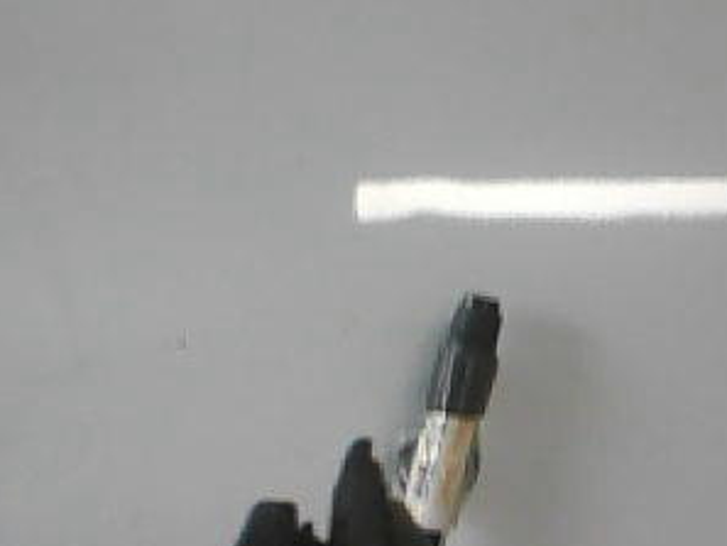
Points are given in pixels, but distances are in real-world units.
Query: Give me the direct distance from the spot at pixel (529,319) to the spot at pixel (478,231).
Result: 3.5 cm
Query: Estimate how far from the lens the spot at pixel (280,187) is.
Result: 40.8 cm
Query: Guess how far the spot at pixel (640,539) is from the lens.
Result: 41.8 cm
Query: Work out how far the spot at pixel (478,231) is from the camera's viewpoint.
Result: 41.4 cm
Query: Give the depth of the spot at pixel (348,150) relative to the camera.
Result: 41.0 cm
